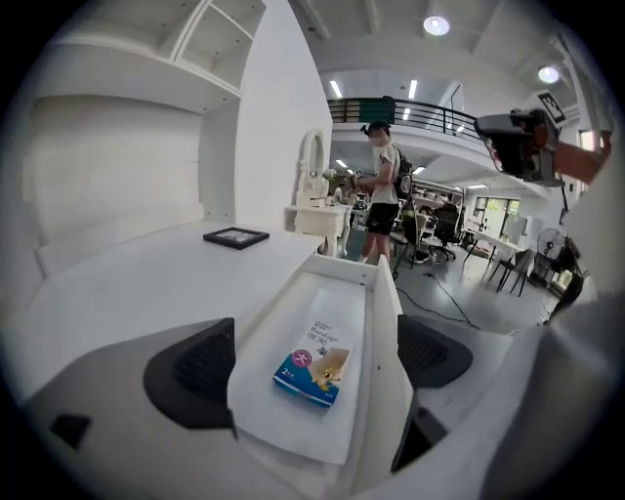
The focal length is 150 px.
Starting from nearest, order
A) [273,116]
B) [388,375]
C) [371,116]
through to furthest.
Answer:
[388,375] < [273,116] < [371,116]

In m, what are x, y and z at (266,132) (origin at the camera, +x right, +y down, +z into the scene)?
(-0.331, -0.785, 0.814)

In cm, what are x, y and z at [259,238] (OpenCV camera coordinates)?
(-14.9, -2.6, 37.8)

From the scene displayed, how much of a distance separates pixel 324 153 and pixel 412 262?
2.009 meters

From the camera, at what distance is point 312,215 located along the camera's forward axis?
1248 millimetres

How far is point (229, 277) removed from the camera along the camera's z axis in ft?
0.721

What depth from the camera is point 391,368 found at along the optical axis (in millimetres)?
139

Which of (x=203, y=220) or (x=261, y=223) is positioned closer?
(x=203, y=220)

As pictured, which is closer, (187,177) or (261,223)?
(187,177)

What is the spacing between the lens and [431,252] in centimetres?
237.9

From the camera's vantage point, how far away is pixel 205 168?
1.700ft

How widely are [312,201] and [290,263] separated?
1136mm

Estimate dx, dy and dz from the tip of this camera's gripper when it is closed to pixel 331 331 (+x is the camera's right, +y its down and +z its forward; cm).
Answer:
(2.1, 9.8, 13.6)

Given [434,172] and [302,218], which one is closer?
[302,218]

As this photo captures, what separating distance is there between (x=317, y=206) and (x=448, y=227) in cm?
295.3

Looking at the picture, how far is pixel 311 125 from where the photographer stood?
1324 mm

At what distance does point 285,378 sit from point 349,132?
183.30 inches

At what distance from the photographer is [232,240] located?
0.335 m

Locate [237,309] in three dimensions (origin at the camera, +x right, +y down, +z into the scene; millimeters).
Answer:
(-96, 75, 163)

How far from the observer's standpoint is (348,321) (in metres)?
0.290

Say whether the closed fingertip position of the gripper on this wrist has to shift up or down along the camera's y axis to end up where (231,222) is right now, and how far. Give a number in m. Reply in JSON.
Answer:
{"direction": "up", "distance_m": 0.162}

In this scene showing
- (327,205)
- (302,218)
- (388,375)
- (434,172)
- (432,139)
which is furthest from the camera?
(434,172)

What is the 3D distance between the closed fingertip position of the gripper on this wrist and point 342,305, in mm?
252

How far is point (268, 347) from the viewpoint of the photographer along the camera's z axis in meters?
0.222

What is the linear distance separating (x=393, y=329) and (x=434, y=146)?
14.892ft

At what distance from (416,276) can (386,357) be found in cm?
207.3

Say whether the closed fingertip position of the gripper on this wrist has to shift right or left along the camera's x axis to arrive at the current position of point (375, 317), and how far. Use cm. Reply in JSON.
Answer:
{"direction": "right", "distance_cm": 12.6}
